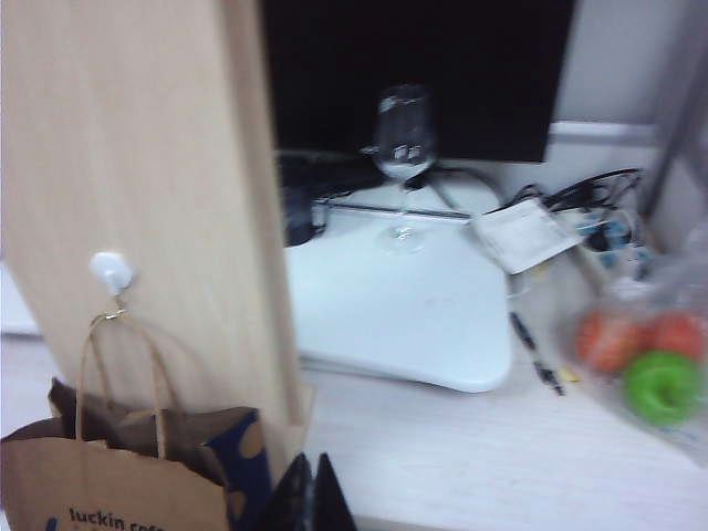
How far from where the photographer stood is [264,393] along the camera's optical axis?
1.404 feet

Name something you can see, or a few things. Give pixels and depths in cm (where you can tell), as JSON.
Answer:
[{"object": "hook", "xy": [112, 271], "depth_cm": 36.0}, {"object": "wine glass", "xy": [404, 155]}, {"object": "bag", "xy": [112, 477], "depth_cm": 39.6}]

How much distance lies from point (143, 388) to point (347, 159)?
1.855ft

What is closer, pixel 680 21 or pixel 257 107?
pixel 257 107

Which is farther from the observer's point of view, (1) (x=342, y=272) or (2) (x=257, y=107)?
(1) (x=342, y=272)

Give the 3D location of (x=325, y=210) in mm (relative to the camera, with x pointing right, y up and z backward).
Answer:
(-55, 85, -804)

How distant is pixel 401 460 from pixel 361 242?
1.083 ft

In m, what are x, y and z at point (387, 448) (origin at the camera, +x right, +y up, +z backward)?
(0.030, -0.202, -0.551)

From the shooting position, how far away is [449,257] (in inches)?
28.56

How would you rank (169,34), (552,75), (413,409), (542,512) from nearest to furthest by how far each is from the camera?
1. (169,34)
2. (542,512)
3. (413,409)
4. (552,75)

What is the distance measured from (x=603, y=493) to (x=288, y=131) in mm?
649

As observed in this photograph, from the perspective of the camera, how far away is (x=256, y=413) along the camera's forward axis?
0.439 metres

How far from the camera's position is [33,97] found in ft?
0.967

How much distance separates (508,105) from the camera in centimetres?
72.0

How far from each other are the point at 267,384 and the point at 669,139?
0.761 m

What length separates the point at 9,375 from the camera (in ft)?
2.103

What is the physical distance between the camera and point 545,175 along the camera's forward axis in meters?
0.885

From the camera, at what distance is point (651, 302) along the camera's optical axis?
0.527 m
